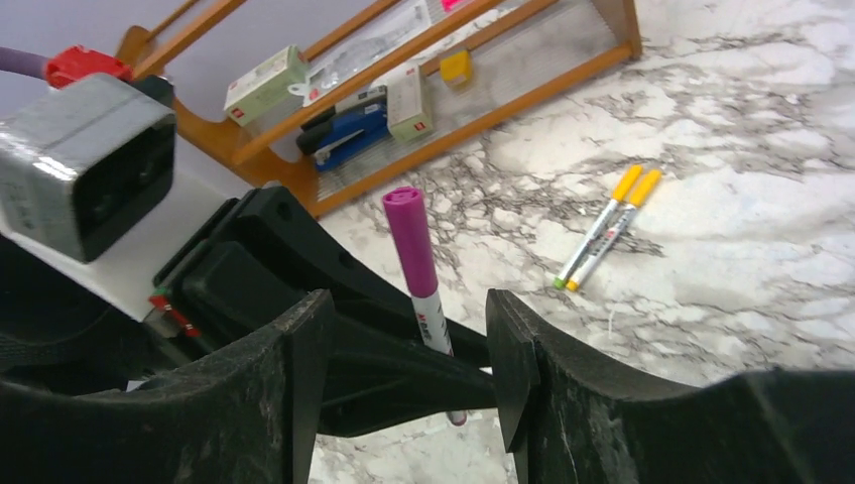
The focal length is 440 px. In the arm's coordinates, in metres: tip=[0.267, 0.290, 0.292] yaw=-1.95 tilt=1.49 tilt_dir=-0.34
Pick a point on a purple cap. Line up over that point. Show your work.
Purple cap: at (404, 199)
Going straight down, the gripper lands at: (429, 312)
Offset right in the image ≈ 0.016 m (measured parallel to the ground, though from here the point appears left of the landing spot)
Offset up in the image ≈ 0.014 m
Image right, in the arm's axes = (cos(yaw), sin(yaw)) = (cos(-1.95), sin(-1.95)) = (-0.370, -0.929)
Image up, in the arm's axes = (-sin(yaw), cos(yaw)) = (0.929, -0.370)
Move = offset right × image right + offset up × image up = 0.016 × (-0.370, -0.929) + 0.014 × (0.929, -0.370) = (0.007, -0.020) m
Goal = tip + move = (0.267, 0.290) + (0.007, -0.020) = (0.274, 0.270) m
Distance to move = √(0.007² + (-0.020)²) = 0.021 m
Lined up to begin with (within 0.02 m)? 0.021 ≥ 0.02, so no
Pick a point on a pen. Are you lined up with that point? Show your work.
Pen: at (633, 171)
Going straight down, the gripper lands at: (429, 312)
Offset right in the image ≈ 0.094 m
Offset up in the image ≈ 0.228 m
Image right, in the arm's axes = (cos(yaw), sin(yaw)) = (cos(-1.95), sin(-1.95)) = (-0.370, -0.929)
Image up, in the arm's axes = (-sin(yaw), cos(yaw)) = (0.929, -0.370)
Move = offset right × image right + offset up × image up = 0.094 × (-0.370, -0.929) + 0.228 × (0.929, -0.370) = (0.177, -0.172) m
Goal = tip + move = (0.267, 0.290) + (0.177, -0.172) = (0.444, 0.118) m
Distance to move = √(0.177² + (-0.172)²) = 0.247 m
Lined up (within 0.02 m)? 0.247 ≥ 0.02, so no
